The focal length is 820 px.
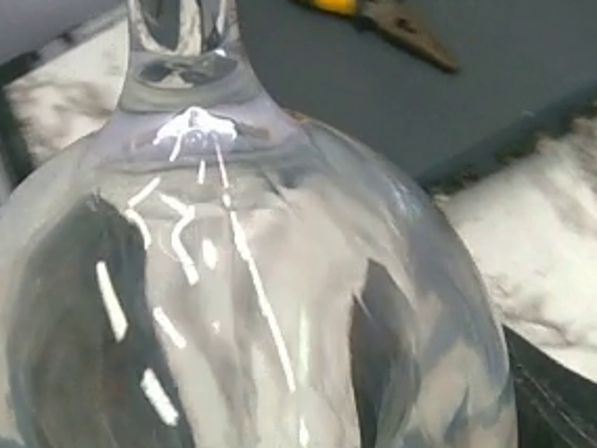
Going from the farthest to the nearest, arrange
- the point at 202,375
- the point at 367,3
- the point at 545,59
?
the point at 367,3
the point at 545,59
the point at 202,375

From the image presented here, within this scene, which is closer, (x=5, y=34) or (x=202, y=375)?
(x=202, y=375)

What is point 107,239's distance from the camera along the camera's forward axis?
0.087m

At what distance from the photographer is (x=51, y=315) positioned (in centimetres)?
8.7

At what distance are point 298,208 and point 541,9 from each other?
1.453 ft

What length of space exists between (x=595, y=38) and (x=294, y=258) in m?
0.433

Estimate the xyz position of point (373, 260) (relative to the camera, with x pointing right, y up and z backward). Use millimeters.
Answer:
(8, -4, -87)

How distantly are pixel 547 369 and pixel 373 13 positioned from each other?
419 mm

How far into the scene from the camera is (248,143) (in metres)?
0.092

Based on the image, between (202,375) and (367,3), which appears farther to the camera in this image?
(367,3)

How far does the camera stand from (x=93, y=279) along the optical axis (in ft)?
0.280

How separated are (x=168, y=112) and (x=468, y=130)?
15.00 inches

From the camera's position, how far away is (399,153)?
1.508ft

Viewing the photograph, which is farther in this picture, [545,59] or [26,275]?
[545,59]

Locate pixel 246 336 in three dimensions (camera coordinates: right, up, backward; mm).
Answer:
(-5, -11, -80)

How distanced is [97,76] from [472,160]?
0.987 ft

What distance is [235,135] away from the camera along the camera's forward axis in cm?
9.2

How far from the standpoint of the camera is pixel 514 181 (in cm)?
48.4

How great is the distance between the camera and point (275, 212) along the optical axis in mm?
86

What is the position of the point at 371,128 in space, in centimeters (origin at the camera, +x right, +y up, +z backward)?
(4.2, 5.5, -47.3)

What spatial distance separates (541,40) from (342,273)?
16.86 inches

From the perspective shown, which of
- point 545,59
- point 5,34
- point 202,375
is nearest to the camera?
point 202,375

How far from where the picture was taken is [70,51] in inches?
24.94
